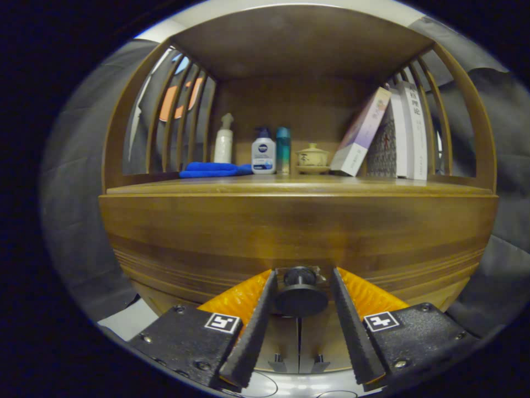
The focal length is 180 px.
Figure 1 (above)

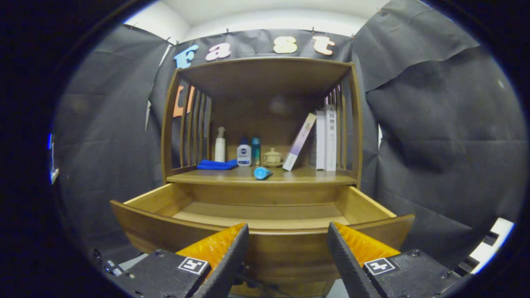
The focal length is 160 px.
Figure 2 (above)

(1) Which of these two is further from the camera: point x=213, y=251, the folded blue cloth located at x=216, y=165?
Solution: It's the folded blue cloth located at x=216, y=165.
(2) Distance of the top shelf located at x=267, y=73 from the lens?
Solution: 19.1 inches from the camera.
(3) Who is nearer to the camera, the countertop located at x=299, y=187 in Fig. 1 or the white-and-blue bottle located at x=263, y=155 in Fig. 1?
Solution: The countertop.
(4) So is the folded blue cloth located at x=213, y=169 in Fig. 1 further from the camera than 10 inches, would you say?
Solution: yes
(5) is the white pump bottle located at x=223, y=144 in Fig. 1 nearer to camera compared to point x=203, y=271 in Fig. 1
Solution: no
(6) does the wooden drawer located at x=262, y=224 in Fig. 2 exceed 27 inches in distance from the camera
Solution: no
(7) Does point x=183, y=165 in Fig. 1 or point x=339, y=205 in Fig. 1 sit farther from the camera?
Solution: That's point x=183, y=165 in Fig. 1.
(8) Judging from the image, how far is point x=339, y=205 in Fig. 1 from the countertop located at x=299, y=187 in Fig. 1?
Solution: My estimate is 1.4 inches.
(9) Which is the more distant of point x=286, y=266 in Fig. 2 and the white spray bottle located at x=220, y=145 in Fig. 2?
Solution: Probably the white spray bottle located at x=220, y=145 in Fig. 2.
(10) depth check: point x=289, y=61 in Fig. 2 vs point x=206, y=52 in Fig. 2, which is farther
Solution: It would be point x=206, y=52 in Fig. 2.
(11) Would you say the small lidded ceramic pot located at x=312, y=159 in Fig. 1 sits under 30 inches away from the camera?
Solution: yes
